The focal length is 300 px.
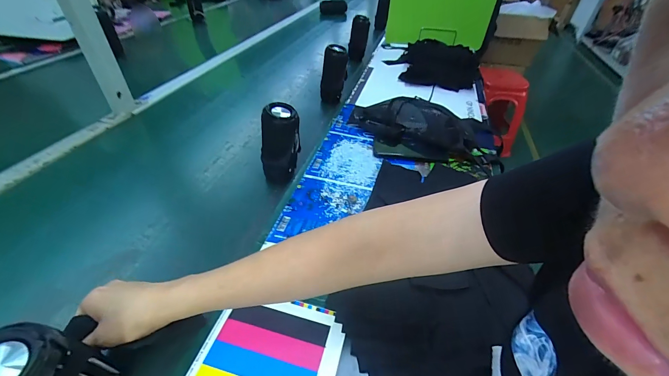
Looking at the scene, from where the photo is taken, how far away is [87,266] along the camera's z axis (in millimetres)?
441

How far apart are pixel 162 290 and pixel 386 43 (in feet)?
3.803

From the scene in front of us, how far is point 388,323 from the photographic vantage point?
359 mm

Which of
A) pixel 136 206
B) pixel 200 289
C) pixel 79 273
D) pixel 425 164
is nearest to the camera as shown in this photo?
pixel 200 289

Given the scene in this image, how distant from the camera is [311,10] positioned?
1.511m

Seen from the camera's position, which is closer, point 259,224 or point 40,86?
point 259,224

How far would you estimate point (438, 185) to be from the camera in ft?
1.911

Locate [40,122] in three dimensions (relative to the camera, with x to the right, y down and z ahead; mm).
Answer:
(-1070, -240, 1094)

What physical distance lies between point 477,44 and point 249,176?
98.5cm

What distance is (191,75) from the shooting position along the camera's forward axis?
921mm

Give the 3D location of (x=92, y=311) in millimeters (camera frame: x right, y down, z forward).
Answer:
(-253, 129, 314)

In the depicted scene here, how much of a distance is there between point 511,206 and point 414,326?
7.73 inches

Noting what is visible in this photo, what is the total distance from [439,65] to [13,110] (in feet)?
4.730

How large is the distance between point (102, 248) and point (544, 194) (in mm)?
575

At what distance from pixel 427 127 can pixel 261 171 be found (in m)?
0.390

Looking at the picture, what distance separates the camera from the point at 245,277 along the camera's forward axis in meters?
0.309

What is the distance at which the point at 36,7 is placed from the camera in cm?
88.1

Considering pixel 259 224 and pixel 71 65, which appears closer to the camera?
pixel 259 224

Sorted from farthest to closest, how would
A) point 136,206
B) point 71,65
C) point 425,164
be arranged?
point 71,65 > point 425,164 > point 136,206

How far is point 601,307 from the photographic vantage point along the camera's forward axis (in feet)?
0.245

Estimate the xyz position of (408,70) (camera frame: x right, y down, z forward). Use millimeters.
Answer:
(228, -361, 920)

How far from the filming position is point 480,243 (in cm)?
24.3

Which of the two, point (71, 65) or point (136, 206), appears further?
point (71, 65)
